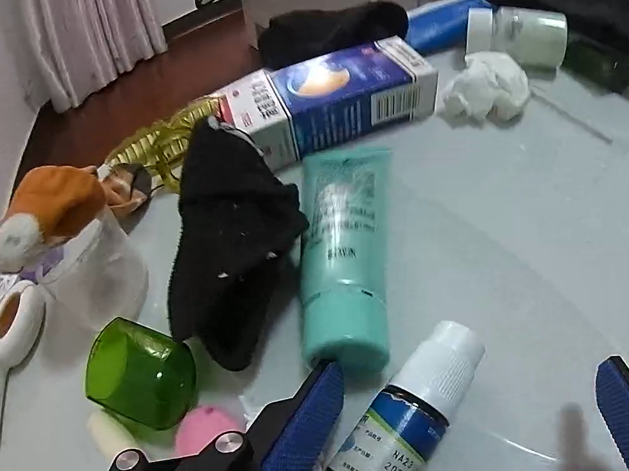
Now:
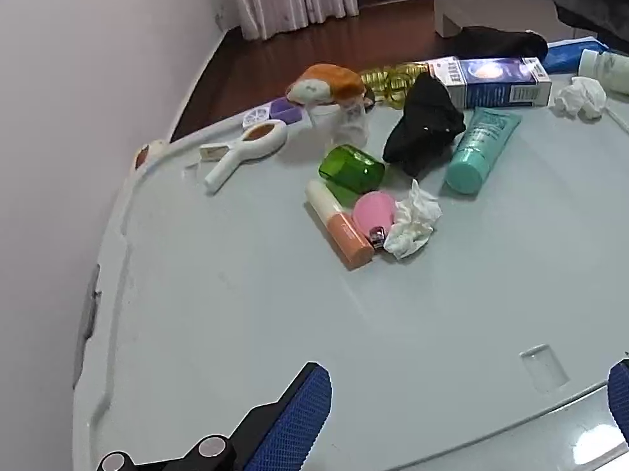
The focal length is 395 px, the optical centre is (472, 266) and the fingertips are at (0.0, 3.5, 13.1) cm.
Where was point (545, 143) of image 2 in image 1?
[450, 183]
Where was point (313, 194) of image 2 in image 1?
[99, 441]
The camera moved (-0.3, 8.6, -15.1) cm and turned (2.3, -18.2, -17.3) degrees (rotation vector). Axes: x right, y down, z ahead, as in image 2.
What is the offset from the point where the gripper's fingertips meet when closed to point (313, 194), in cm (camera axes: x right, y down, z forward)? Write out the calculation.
Match in image 1: (99, 441)
Lens distortion: too large to triangulate
Estimated depth ≈ 27.2 cm
Right of the camera ≈ -11.7 cm
Down from the camera ≈ -5.3 cm
From the fingertips = (right, down, depth) - fingertips = (-11.7, -5.3, 27.2) - (0.0, 3.5, 13.1) = (-11.7, -8.8, 14.1) cm
Is that point where the fingertips would close? no
